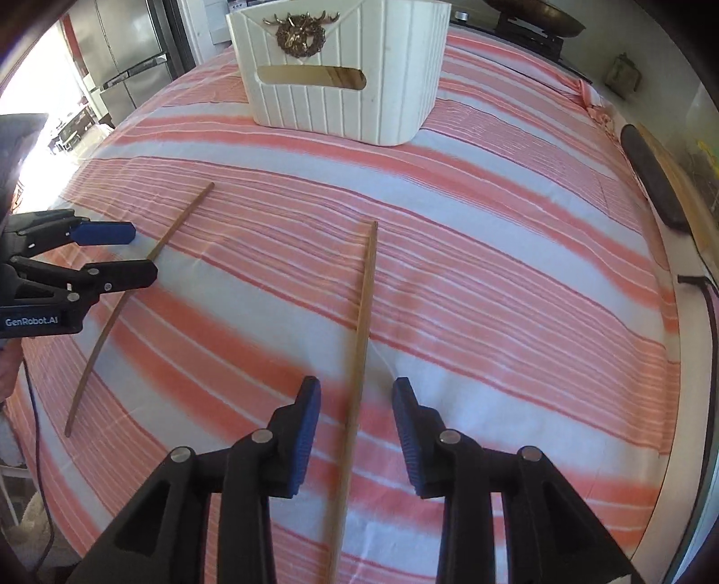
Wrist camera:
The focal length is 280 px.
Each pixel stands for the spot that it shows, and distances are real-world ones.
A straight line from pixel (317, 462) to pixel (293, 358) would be 5.2cm long.
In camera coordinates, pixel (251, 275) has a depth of 14.8cm.
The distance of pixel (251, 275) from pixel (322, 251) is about 4.3cm.
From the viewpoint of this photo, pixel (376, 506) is 10.5cm away.
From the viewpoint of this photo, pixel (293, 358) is 13.2cm away.
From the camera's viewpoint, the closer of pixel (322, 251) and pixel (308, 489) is pixel (308, 489).
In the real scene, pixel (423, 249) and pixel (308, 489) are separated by 14.1cm, point to point.
